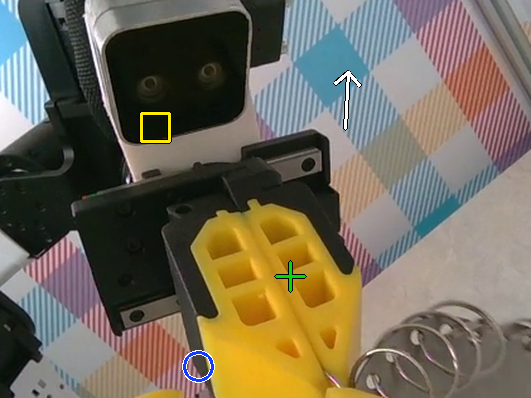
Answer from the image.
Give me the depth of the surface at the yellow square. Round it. 16 cm
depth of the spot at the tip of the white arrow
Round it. 78 cm
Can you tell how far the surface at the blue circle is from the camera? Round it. 16 cm
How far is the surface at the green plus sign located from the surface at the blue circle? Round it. 4 cm
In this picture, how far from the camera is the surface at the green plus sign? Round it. 14 cm
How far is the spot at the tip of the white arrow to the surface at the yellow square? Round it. 67 cm
